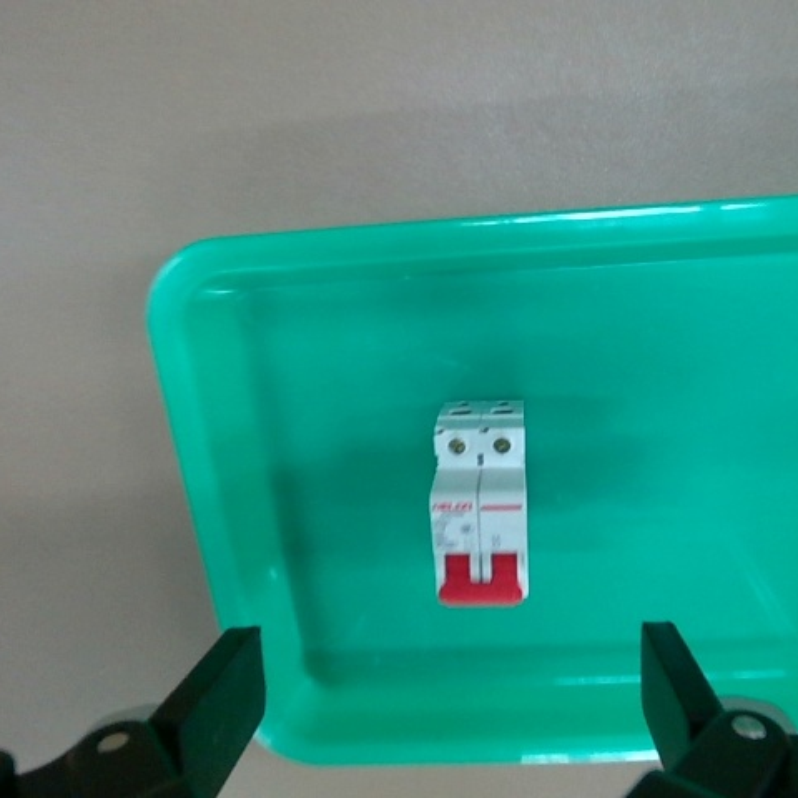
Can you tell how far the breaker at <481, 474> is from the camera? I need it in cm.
The breaker at <481, 474> sits about 24.7 centimetres away.

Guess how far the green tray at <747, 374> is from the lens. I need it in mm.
Roughly 278 millimetres.

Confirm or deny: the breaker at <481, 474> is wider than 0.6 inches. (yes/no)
yes

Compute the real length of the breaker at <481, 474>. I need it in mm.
That's around 82 millimetres.

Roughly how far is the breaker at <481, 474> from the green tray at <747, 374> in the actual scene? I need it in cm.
My estimate is 12.5 centimetres.

